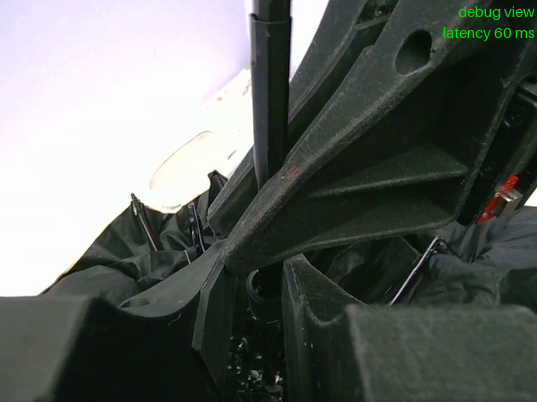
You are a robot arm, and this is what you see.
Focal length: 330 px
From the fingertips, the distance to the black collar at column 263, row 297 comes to 1 inch.
